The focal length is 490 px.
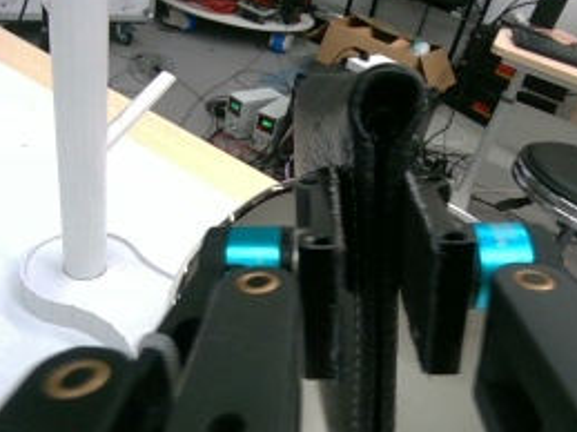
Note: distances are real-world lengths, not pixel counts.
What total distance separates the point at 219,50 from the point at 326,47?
1.810 feet

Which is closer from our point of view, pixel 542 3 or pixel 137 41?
pixel 542 3

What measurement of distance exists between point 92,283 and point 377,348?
0.183m

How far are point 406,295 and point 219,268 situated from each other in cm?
3.9

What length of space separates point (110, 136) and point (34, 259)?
8.0cm

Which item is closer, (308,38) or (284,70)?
(284,70)

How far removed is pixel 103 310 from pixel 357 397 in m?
0.164

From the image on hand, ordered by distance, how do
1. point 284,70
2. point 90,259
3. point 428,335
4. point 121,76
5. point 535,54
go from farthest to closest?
1. point 284,70
2. point 121,76
3. point 535,54
4. point 90,259
5. point 428,335

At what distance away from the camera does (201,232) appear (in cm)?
31.6

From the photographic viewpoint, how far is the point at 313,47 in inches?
115.00

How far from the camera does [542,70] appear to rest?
1.082 meters

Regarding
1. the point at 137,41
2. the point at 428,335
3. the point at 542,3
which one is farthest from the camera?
the point at 137,41

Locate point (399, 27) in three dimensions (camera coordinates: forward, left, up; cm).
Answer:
(292.7, -67.9, 113.9)

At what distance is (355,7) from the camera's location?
3042 millimetres

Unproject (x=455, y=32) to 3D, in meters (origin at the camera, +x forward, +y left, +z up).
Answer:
(2.666, -0.934, 1.025)

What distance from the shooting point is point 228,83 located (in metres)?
2.190

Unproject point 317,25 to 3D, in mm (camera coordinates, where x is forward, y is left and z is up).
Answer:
(2950, -180, 1143)

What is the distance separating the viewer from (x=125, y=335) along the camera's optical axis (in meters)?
0.222

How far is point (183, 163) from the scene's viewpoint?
15.59 inches

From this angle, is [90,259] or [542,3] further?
[542,3]

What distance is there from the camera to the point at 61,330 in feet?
0.768

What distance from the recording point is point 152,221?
0.314m
